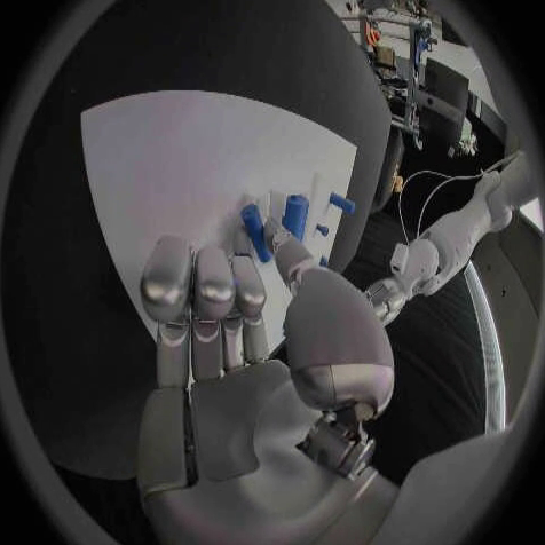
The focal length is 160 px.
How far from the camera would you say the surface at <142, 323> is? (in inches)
Roughly 4.0 in.
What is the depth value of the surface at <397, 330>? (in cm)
Roughly 87.8 cm.
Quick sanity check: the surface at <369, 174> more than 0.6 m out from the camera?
No.
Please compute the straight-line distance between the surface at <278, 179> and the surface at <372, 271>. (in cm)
Roughly 142.1 cm.
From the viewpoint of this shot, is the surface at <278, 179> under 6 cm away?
No.
